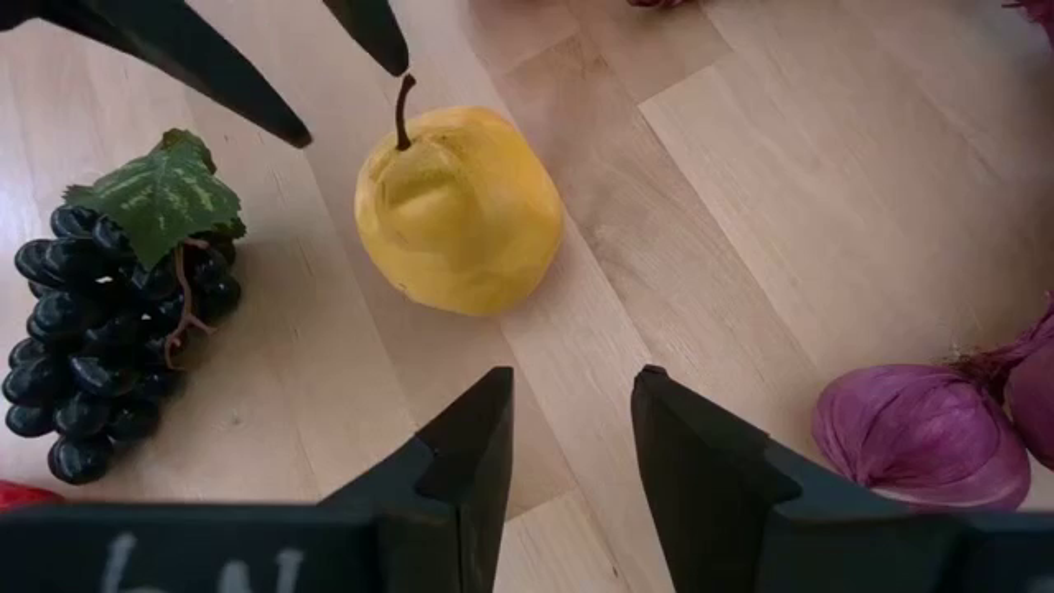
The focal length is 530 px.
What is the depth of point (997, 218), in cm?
18.9
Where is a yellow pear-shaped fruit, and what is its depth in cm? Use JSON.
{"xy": [458, 206], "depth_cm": 16.8}
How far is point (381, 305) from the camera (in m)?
0.225
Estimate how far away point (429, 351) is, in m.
0.216
